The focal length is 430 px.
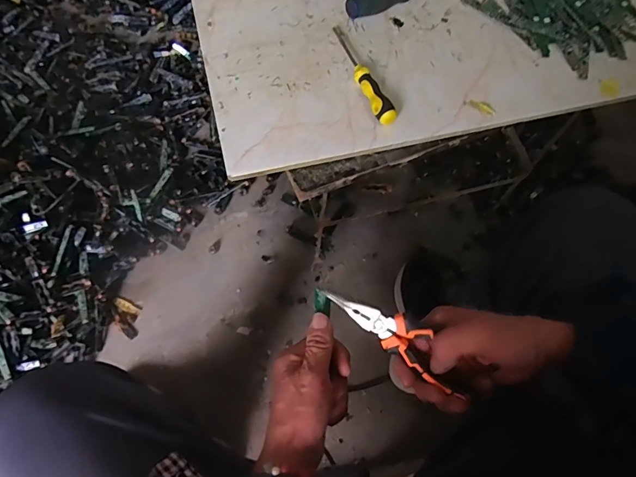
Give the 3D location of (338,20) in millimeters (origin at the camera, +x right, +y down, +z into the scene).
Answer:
(27, -276, 540)

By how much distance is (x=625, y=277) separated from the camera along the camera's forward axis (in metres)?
0.394

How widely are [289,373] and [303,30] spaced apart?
41.3 centimetres

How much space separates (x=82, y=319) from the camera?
0.774 metres

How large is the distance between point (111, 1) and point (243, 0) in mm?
756

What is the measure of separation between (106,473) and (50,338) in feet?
1.805

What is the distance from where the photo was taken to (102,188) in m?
0.846

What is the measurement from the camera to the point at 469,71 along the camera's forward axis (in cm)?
51.7

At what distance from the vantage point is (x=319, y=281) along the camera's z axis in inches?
34.00

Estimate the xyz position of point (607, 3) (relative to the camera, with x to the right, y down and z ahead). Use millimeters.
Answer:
(374, -304, 551)

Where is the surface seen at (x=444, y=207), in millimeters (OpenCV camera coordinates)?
(271, -66, 915)

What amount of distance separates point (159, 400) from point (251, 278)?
47.8 centimetres

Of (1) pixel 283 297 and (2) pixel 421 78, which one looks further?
(1) pixel 283 297

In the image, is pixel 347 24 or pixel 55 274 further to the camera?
pixel 55 274

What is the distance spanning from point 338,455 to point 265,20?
2.226 ft

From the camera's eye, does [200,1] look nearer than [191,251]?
Yes

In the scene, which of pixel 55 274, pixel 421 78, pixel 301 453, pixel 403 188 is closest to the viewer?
pixel 301 453

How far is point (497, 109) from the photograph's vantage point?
1.635ft

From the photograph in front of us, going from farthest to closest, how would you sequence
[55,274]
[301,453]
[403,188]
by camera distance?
[403,188] > [55,274] > [301,453]

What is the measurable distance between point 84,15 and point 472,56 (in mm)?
1023

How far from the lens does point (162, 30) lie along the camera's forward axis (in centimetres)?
106.8

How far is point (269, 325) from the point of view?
82.2 cm

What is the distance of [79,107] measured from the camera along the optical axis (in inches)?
35.87
